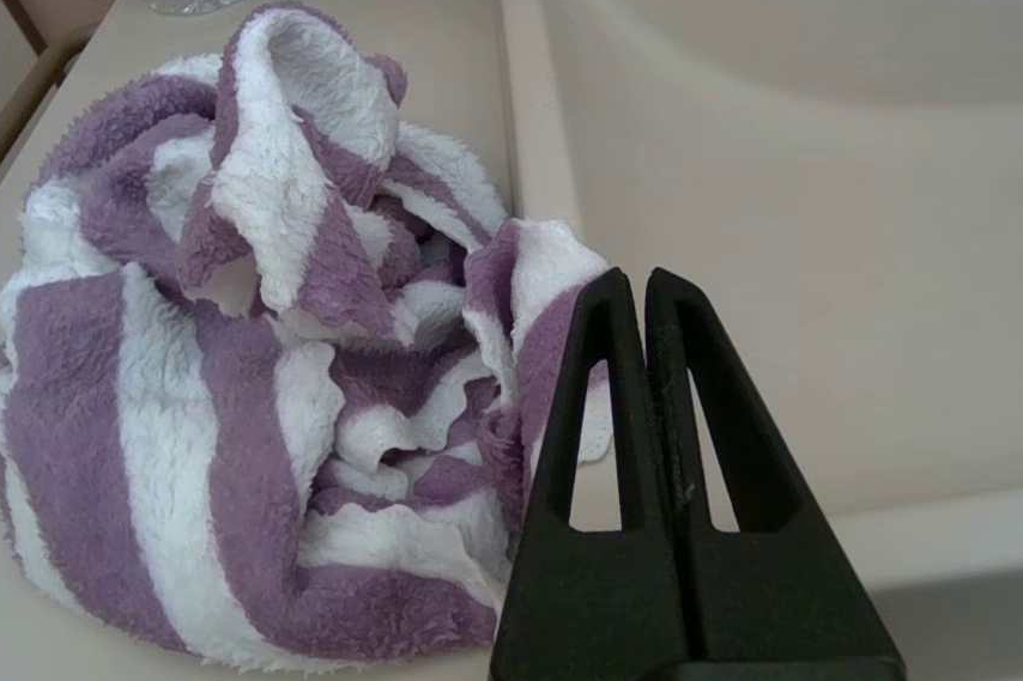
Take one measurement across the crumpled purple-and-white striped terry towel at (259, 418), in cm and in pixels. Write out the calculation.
Actual span ≈ 14.6 cm
Edges: (187, 652), (371, 56)
Span in pixels = √((371 - 187)² + (652 - 56)²) = 624 px
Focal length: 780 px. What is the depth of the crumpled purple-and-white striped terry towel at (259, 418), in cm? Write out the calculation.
Depth = focal length · actual span / span in pixels = 780 · 14.6 / 624 = 18.2 cm
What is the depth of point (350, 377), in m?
0.191
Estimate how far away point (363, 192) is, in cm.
19.3
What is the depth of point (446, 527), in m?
0.177
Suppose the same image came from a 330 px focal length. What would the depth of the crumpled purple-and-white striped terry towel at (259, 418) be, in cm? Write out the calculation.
Depth = focal length · actual span / span in pixels = 330 · 14.6 / 624 = 7.7 cm
